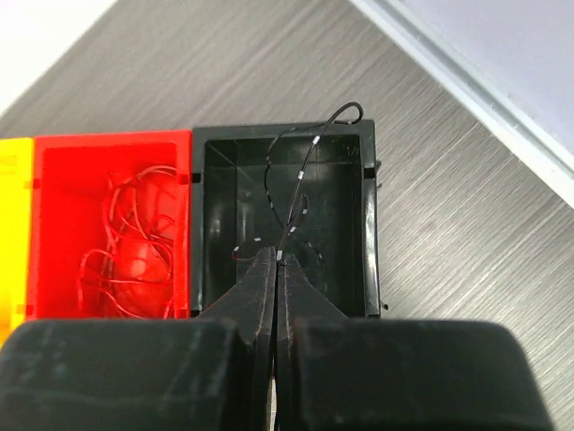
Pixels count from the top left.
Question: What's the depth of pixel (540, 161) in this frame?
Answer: 29.4 centimetres

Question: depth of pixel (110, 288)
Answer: 31.7 centimetres

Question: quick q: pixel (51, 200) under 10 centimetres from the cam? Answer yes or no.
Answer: no

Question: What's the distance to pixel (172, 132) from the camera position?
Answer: 25.0 centimetres

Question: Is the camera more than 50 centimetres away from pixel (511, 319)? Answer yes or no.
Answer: no

